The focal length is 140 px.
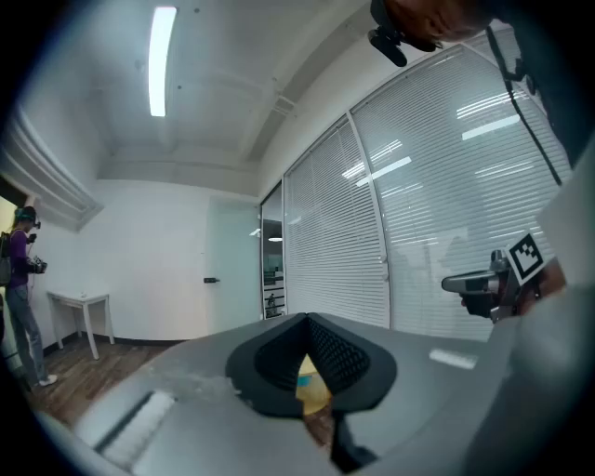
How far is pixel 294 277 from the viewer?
1408 millimetres

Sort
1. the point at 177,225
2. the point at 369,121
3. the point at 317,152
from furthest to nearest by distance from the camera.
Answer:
the point at 177,225 > the point at 317,152 > the point at 369,121

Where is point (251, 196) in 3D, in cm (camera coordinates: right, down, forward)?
(-84.3, -74.8, 236.9)

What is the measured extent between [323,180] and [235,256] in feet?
5.609

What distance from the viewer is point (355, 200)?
0.888m

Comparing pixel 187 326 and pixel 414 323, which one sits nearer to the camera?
pixel 414 323

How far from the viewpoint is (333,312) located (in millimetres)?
972

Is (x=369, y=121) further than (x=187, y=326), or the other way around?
(x=187, y=326)

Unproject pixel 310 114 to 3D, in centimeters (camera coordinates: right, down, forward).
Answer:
(12.6, -140.9, 128.7)

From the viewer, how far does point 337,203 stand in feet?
3.356

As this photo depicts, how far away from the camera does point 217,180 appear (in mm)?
2138

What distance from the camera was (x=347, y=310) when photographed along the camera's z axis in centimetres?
87.8

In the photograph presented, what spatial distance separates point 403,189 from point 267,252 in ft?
7.129

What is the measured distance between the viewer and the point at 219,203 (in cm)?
206.3

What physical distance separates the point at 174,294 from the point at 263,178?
2.283 meters

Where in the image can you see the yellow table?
(312,382)

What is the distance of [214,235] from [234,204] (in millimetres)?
626

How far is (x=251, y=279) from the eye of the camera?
2.148m
